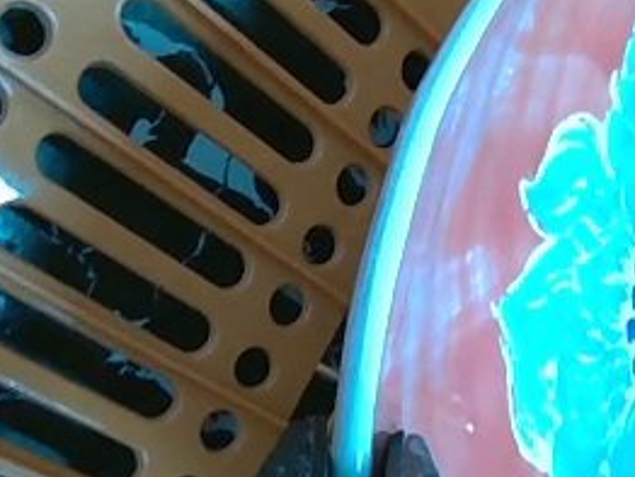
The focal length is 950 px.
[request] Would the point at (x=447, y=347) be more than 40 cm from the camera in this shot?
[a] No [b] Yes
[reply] a
